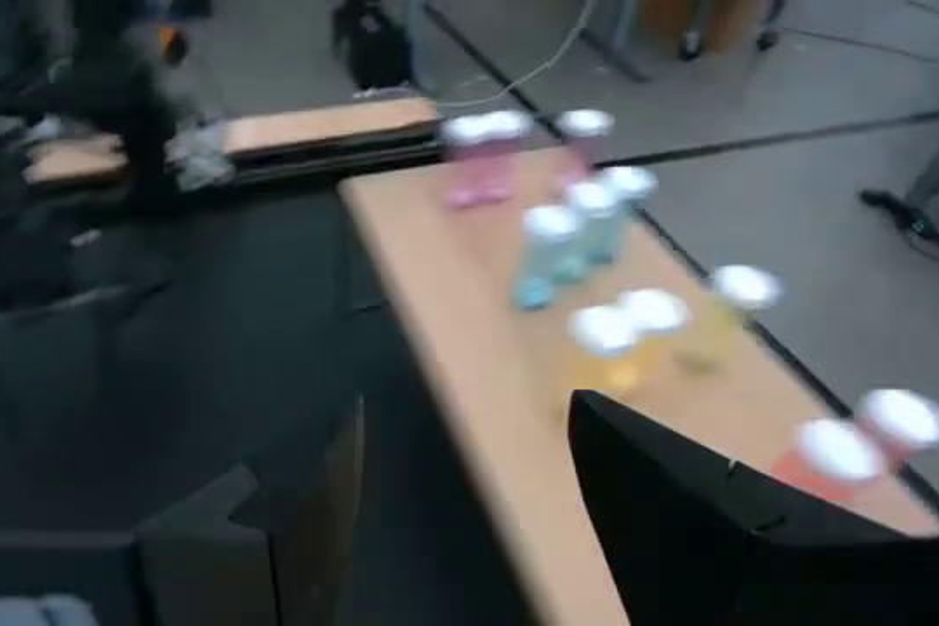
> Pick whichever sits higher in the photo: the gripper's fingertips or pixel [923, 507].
The gripper's fingertips are higher in the photo.
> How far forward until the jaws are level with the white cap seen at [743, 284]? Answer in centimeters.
Close to 17.3 cm.
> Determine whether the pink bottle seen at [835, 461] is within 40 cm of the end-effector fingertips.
Yes.
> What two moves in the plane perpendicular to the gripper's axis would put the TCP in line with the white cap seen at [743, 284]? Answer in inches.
It's 6.1 in to the right and 1.1 in down.
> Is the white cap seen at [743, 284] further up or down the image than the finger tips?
In the image, the white cap seen at [743, 284] appears further up.
